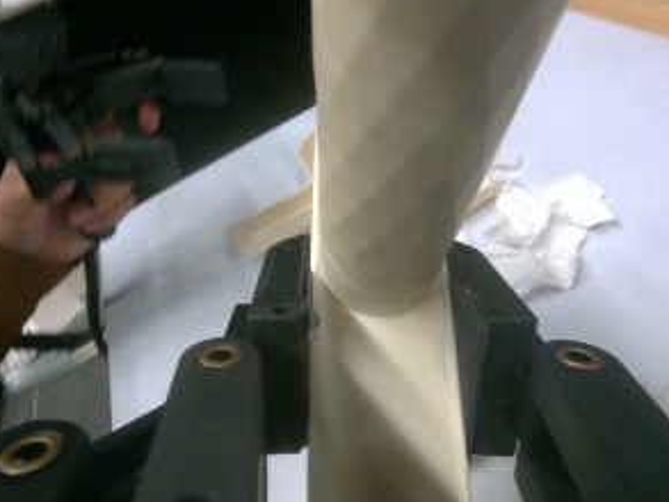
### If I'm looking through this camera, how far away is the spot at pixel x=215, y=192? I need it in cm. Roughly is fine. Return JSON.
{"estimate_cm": 48}

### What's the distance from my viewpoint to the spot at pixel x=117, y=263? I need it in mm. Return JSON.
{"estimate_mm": 455}

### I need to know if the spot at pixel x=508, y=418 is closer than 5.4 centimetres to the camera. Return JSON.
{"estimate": false}

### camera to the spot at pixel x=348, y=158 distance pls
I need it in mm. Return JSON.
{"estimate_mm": 59}

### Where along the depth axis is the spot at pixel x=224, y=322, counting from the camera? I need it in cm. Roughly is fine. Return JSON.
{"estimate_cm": 35}

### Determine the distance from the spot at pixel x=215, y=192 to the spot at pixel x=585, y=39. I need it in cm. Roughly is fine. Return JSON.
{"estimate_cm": 36}

